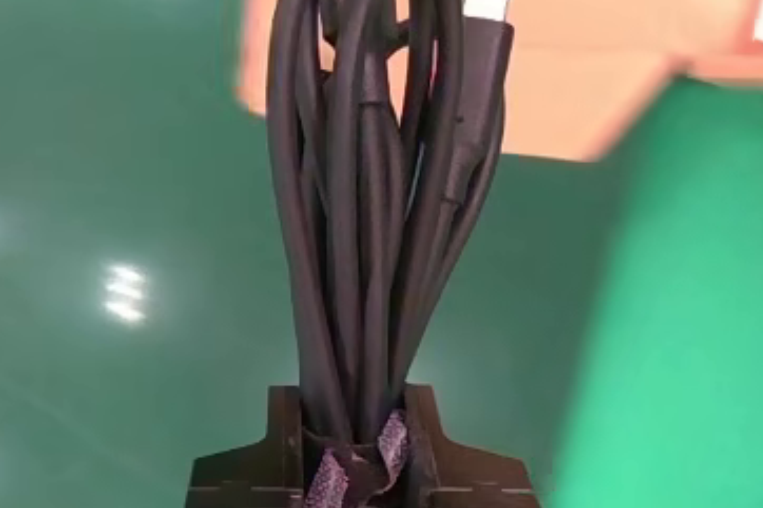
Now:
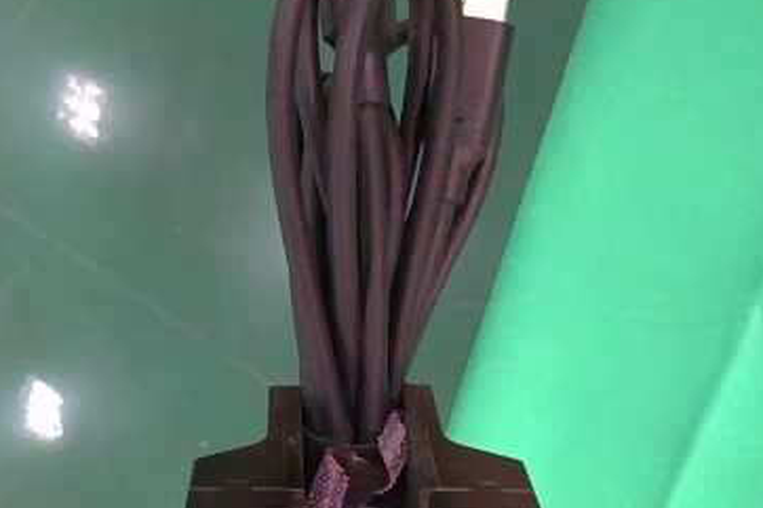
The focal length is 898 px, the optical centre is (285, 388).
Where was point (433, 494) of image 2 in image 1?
on the gripper
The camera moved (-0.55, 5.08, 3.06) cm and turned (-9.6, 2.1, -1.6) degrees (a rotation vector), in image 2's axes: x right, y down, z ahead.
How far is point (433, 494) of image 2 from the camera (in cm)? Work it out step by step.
In image 1: it moves with the camera, so can't triangulate
Depth ≈ 13.3 cm
